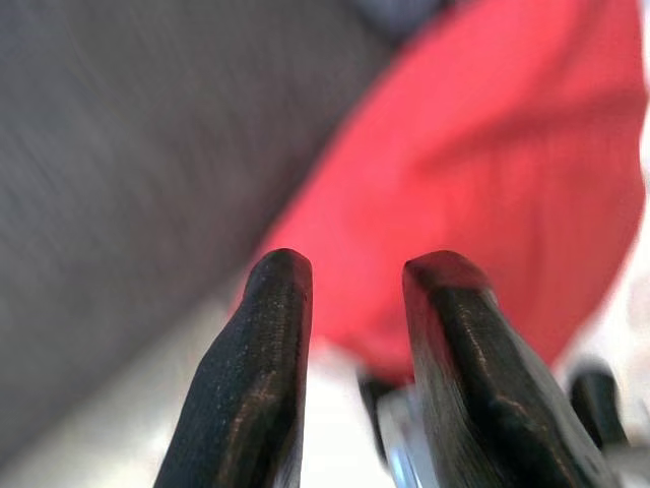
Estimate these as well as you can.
how much farther is the pillow at (488, 173) compared to the spot at (233, 336) -> 17.1 cm.
If I drew a straight line from the spot at (90, 175) to the pillow at (488, 173), how long would it be? -> 24.0 cm.
Based on this photo, what's the distance between the spot at (117, 90) and the spot at (185, 166)? -> 5.9 cm.
Calculate the distance from the spot at (46, 151) to the spot at (273, 103). -> 14.2 cm.
